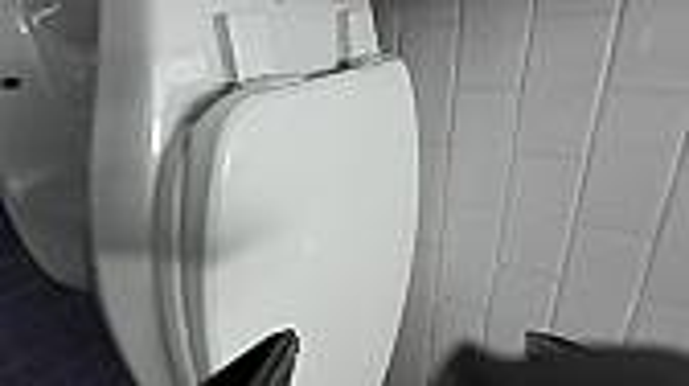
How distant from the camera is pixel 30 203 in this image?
1.539 ft

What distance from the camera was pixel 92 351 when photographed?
0.604 m

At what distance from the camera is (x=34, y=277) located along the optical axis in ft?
1.698

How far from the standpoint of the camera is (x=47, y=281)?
0.532 metres

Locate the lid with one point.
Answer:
[309, 227]

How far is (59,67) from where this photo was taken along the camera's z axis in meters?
0.475
